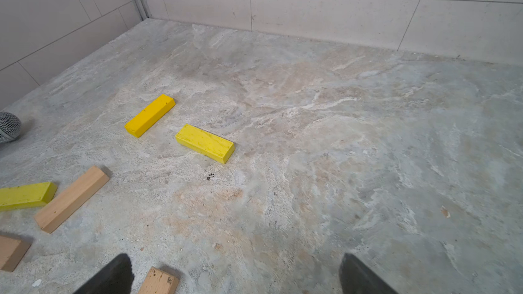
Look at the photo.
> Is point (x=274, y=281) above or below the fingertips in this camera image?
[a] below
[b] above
a
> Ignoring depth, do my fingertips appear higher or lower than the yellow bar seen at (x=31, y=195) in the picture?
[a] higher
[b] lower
b
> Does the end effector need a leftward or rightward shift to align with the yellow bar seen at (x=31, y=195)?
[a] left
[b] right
a
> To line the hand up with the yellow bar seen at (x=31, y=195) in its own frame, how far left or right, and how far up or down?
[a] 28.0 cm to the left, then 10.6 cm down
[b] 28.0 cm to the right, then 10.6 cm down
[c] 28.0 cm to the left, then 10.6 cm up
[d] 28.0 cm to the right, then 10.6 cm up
a
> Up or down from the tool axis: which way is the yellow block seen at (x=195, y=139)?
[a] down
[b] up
a
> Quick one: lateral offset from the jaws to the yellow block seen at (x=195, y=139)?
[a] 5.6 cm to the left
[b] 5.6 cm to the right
a
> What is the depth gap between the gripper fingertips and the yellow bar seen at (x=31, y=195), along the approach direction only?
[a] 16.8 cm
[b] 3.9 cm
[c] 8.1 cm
a
